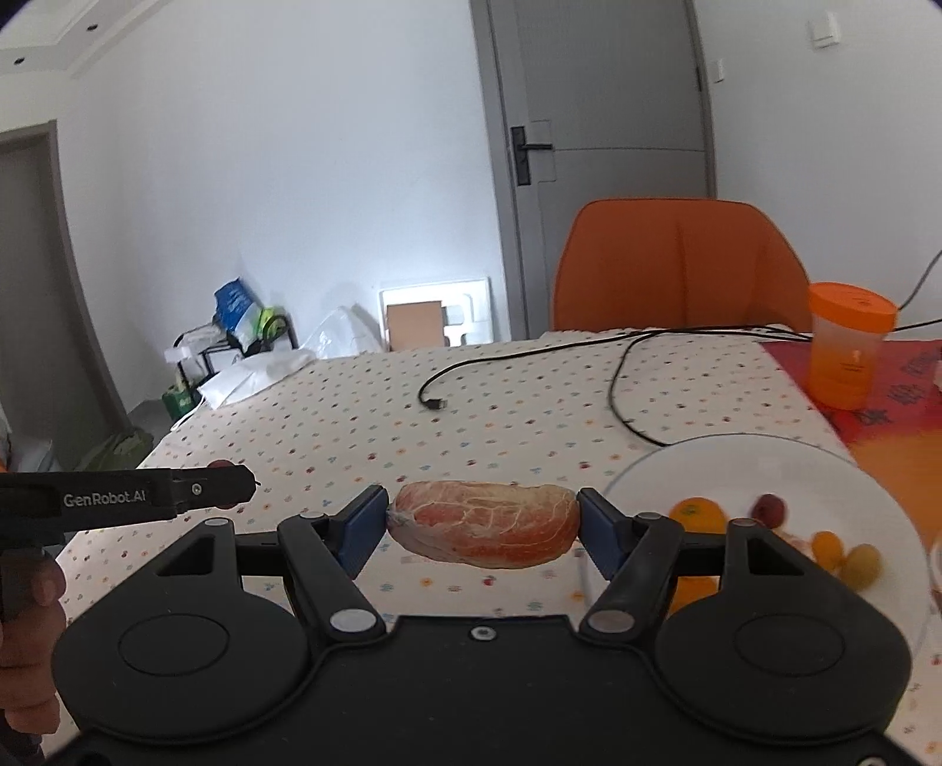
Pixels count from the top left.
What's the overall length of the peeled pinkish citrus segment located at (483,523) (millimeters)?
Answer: Somewhere around 57 mm.
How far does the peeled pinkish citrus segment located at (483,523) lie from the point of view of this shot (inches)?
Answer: It's roughly 4.8 in from the lens.
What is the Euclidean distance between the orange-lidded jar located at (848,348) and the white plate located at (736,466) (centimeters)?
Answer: Just about 19.9 cm.
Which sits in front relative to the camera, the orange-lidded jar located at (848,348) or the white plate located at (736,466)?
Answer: Closer: the white plate
